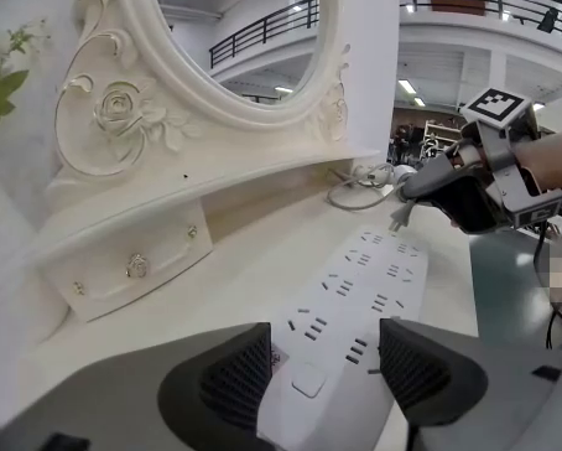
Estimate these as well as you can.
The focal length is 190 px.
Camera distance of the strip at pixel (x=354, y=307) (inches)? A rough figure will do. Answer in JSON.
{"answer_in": 4}
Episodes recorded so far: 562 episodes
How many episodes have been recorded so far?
562 episodes
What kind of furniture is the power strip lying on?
a dressing table
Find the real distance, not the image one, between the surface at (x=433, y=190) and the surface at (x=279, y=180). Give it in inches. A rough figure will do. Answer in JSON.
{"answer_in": 13}
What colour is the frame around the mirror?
cream white
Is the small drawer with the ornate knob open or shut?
shut
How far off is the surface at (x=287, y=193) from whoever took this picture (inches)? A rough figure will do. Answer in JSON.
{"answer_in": 16}
